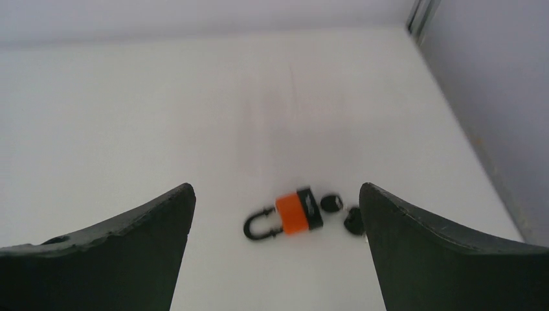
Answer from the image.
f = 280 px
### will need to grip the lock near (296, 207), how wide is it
approx. 3.6 centimetres

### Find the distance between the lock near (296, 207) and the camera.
approx. 29.9 centimetres

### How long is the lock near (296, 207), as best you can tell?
approx. 8.5 centimetres

